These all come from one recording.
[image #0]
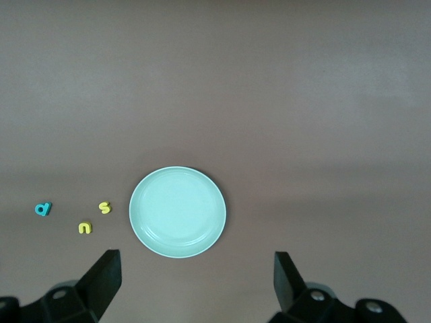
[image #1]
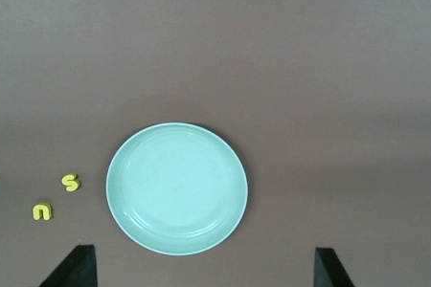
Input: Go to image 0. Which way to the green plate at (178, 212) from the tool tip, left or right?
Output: Left, no doubt.
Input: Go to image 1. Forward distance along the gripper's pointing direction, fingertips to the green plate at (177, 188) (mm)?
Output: Roughly 370 millimeters.
